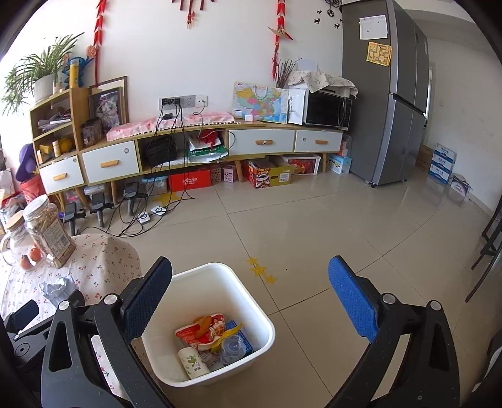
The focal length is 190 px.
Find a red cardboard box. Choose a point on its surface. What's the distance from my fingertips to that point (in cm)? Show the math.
Where the fingertips would meet: at (252, 258), depth: about 12.9 cm
Red cardboard box: at (197, 179), depth: about 121.7 cm
Ahead = object depth - fingertip depth = 121.7 - 12.9 = 108.8 cm
Right of the fingertips: about -34.7 cm
Down from the fingertips: about -20.4 cm
Total distance = sqrt(ahead^2 + right^2 + down^2) = sqrt(108.8^2 + (-34.7)^2 + (-20.4)^2) = 116.0 cm
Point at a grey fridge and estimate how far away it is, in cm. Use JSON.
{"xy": [387, 120], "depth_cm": 109.7}
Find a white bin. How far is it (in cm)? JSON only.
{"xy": [208, 289], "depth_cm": 41.7}
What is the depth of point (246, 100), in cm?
124.6
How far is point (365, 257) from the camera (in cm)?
75.9
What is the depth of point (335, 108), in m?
1.207
